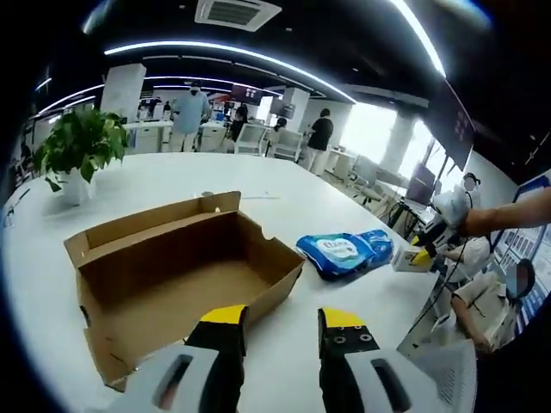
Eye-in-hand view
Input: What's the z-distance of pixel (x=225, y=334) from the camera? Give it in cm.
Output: Roughly 6.7 centimetres from the viewpoint.
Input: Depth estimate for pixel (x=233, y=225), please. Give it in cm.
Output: 31.7 centimetres.
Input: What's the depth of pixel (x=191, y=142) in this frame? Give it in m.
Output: It's about 2.219 metres away.
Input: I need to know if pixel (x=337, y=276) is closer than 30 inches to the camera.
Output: Yes
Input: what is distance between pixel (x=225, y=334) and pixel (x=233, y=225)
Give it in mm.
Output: About 262 millimetres apart.
